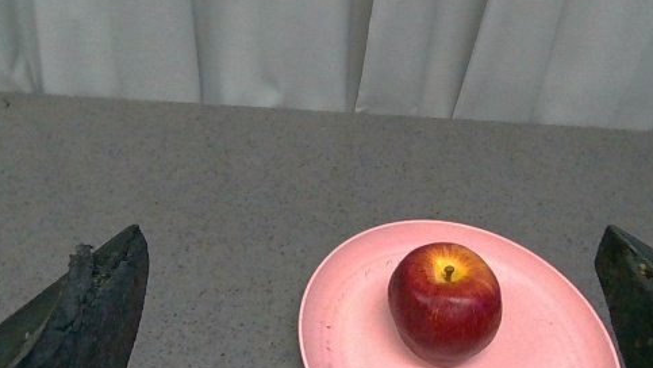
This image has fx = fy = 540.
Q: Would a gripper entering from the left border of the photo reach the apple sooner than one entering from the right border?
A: No
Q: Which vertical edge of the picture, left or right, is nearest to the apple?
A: Right
